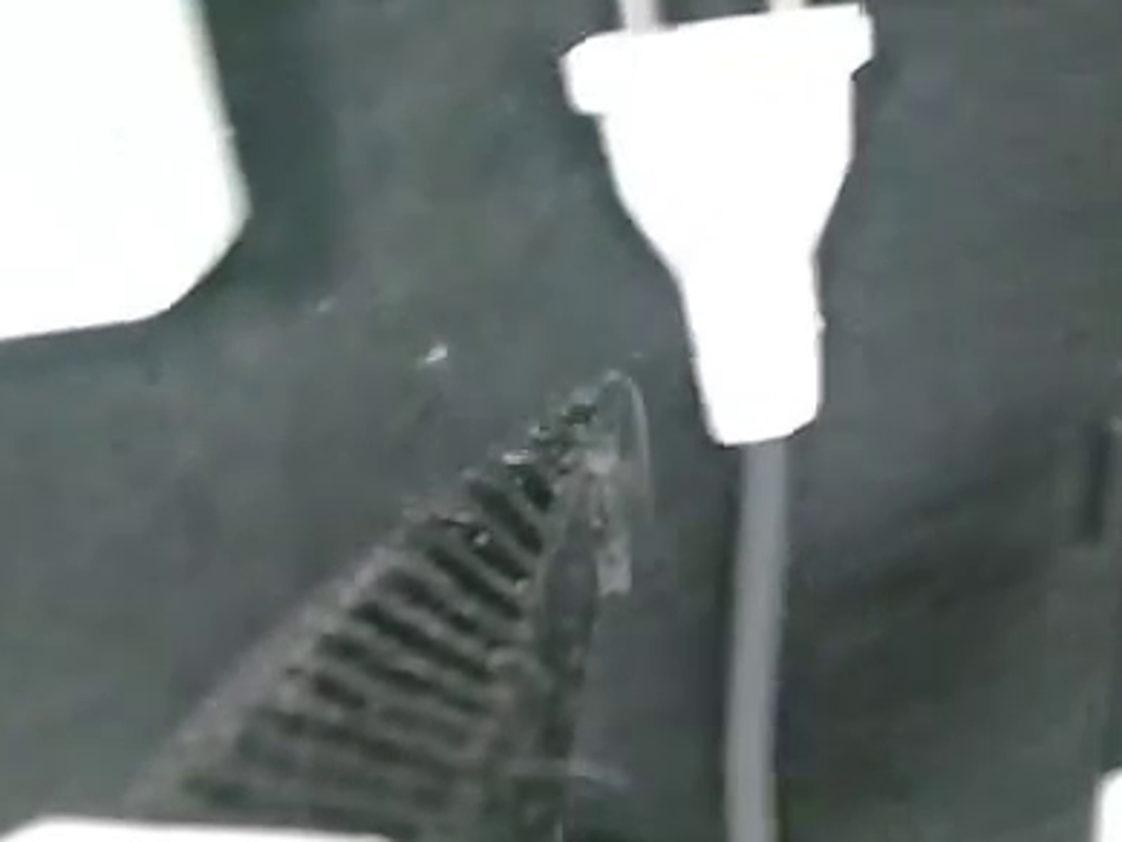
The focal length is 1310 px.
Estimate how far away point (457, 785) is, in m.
0.083
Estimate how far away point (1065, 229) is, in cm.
13.1
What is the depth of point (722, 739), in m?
0.146
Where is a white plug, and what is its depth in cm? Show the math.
Pixel: (722, 113)
Endpoints: (619, 184), (853, 86)
Apparent span = √((853 − 619)² + (184 − 86)²) = 254 px
Actual span ≈ 2.3 cm
Distance from the camera = focal length × actual span / apparent span = 1310 × 2.3 / 254 = 11.9 cm
